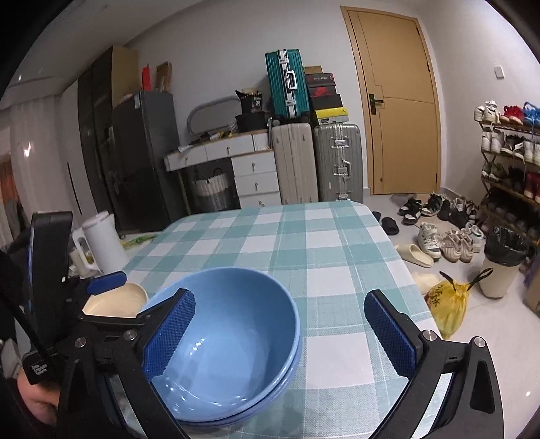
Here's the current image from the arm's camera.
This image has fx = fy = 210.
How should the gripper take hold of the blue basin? Grip it firmly by the rim.
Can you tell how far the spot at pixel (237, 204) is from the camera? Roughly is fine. 6 ft
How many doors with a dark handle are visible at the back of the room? There is one such door.
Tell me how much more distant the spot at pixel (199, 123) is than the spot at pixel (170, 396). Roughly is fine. 5 ft
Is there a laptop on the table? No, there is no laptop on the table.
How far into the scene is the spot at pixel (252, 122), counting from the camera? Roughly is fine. 5 ft
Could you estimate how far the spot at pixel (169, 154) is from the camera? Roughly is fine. 5 ft
